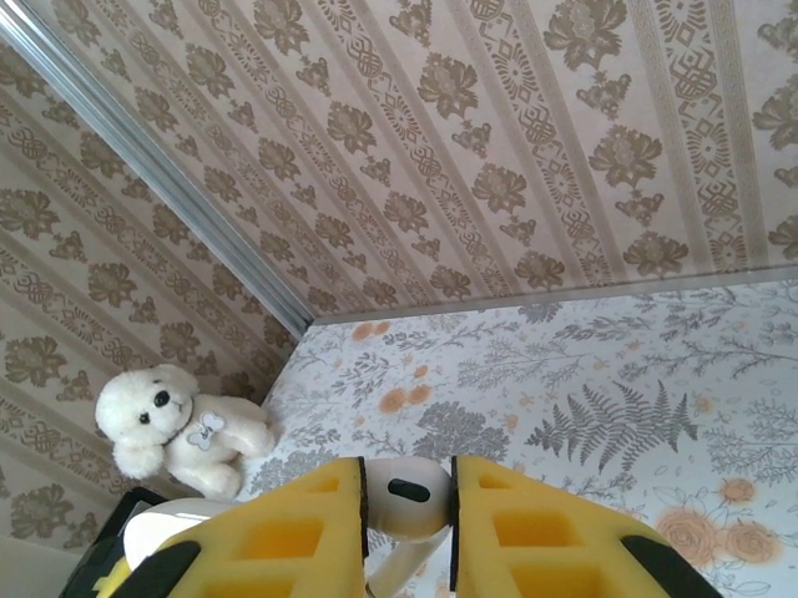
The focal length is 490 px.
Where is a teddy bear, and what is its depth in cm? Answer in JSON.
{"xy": [158, 422], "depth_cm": 63.1}
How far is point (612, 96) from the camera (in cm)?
45.3
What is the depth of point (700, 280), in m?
0.53
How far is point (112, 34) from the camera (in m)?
0.62
